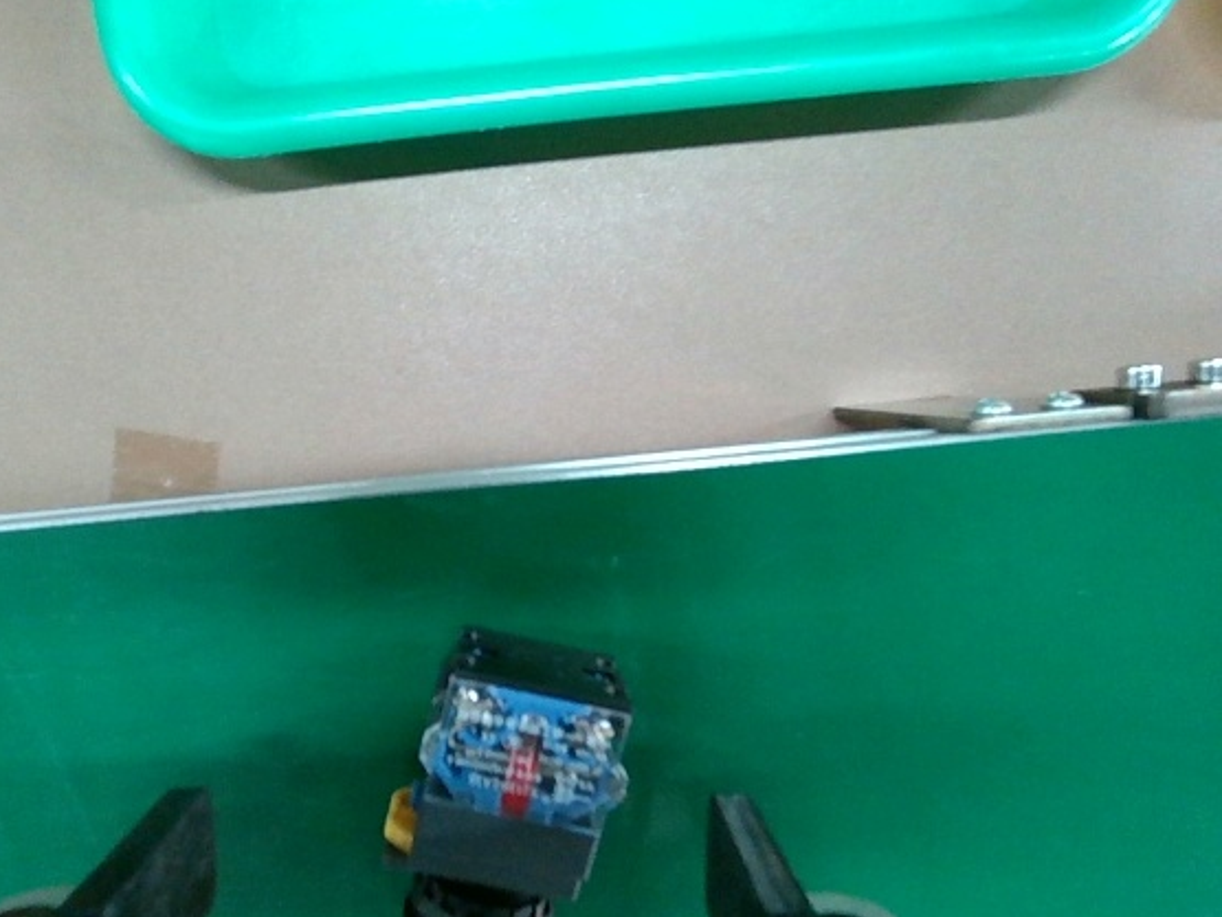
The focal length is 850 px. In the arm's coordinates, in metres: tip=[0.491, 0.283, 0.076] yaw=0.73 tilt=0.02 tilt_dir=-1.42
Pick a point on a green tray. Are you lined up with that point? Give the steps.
Green tray: pixel (242, 64)
Going straight down, the gripper lands at: (468, 817)
Error right in the image ~ -0.059 m
Error up in the image ~ 0.165 m
Image right, in the arm's axes = (cos(yaw), sin(yaw)) = (cos(0.73), sin(0.73)) = (0.745, 0.667)
Image up, in the arm's axes = (-sin(yaw), cos(yaw)) = (-0.667, 0.745)
Move = error right * image right + error up * image up = -0.059 * (0.745, 0.667) + 0.165 * (-0.667, 0.745) = (-0.154, 0.084) m
Goal = tip + move = (0.491, 0.283) + (-0.154, 0.084) = (0.337, 0.367) m
Length of the move = sqrt((-0.154)**2 + 0.084**2) = 0.175 m
Lined up (within 0.02 m)? 0.175 >= 0.02, so no
